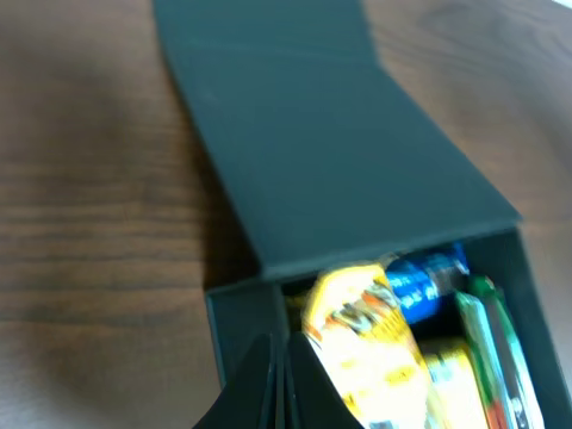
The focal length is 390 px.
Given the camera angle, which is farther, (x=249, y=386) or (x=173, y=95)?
(x=173, y=95)

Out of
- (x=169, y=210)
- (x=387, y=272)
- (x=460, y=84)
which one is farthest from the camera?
(x=460, y=84)

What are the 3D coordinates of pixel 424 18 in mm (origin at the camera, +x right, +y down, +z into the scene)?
(151, -213, 422)

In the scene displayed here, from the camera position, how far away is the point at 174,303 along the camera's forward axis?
0.709ft

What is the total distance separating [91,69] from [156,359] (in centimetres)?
16.9

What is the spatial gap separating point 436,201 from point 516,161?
0.911 ft

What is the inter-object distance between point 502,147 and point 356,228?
33.0 centimetres

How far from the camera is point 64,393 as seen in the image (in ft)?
0.592

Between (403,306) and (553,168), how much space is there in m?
0.376

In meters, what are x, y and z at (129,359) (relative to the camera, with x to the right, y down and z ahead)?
(-0.082, 0.075, 0.198)

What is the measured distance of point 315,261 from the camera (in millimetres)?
179

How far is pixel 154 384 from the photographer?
0.660ft

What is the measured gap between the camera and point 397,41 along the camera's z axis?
384 mm

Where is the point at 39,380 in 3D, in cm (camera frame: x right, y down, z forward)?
(-11.5, 7.8, 17.6)

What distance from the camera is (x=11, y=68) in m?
0.200

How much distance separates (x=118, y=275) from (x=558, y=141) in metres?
0.564

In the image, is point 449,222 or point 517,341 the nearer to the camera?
point 449,222

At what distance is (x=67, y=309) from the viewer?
189 millimetres

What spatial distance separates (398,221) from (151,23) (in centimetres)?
20.0

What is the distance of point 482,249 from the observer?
11.29 inches

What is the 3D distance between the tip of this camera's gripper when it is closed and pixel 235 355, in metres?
0.123

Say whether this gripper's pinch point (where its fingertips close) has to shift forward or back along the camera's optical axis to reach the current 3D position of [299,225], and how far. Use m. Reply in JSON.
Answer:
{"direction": "forward", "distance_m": 0.092}

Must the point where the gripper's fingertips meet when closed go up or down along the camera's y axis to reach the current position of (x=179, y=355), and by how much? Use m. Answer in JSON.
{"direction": "down", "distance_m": 0.044}

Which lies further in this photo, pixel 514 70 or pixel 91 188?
pixel 514 70

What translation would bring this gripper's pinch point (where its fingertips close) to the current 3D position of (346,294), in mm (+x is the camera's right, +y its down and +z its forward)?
(33, 6, 100)

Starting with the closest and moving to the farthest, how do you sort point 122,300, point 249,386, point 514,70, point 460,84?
point 249,386, point 122,300, point 460,84, point 514,70

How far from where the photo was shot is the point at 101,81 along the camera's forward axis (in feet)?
0.733
